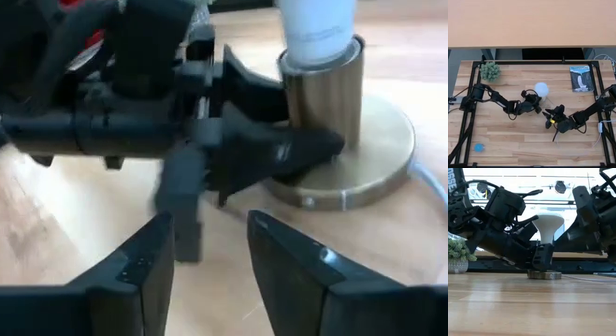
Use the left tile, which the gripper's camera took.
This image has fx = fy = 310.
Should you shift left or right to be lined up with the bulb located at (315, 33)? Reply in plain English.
The side of the gripper that the bulb located at (315, 33) is on is the right.

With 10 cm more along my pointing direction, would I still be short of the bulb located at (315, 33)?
No.

